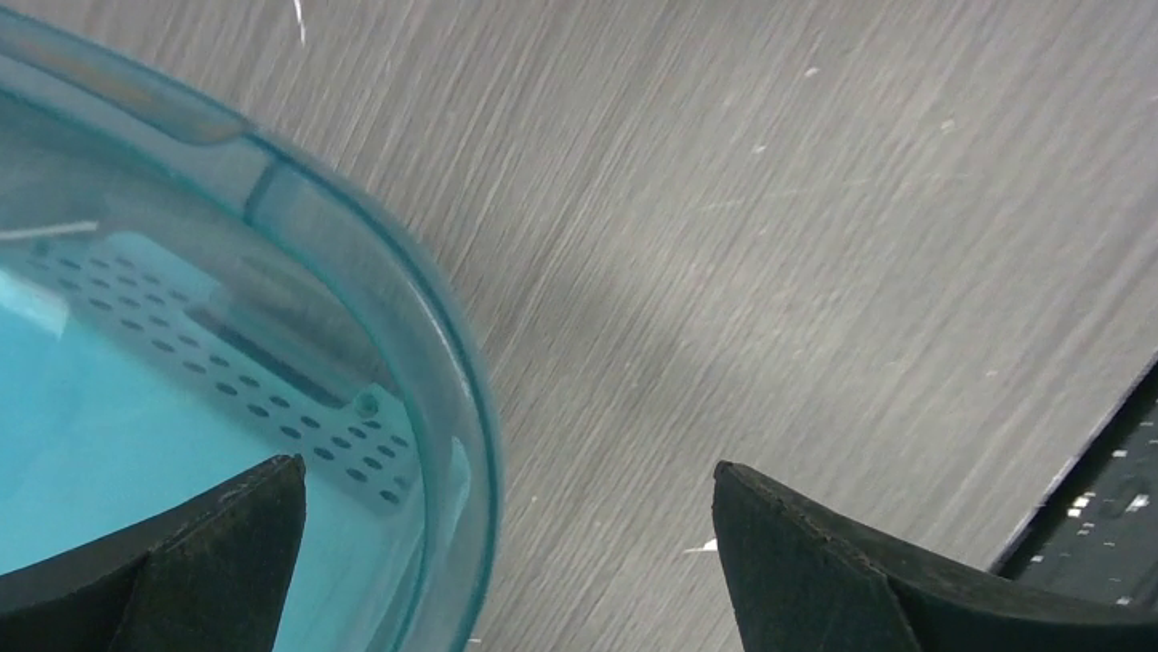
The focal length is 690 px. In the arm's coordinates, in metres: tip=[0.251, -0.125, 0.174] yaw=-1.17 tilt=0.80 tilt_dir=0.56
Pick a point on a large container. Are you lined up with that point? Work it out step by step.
Large container: pixel (143, 313)
Going straight down, the gripper lands at: (507, 471)
Gap right in the image ≈ -0.166 m
Gap up in the image ≈ 0.037 m
Image right, in the arm's axes = (cos(yaw), sin(yaw)) = (cos(-1.17), sin(-1.17)) = (0.390, -0.921)
Image up, in the arm's axes = (-sin(yaw), cos(yaw)) = (0.921, 0.390)
Move = gap right × image right + gap up × image up = -0.166 × (0.390, -0.921) + 0.037 × (0.921, 0.390) = (-0.031, 0.167) m
Goal = tip + move = (0.251, -0.125) + (-0.031, 0.167) = (0.220, 0.042) m
Distance to move = √((-0.031)² + 0.167²) = 0.170 m
Lined up (within 0.02 m)? 0.170 ≥ 0.02, so no
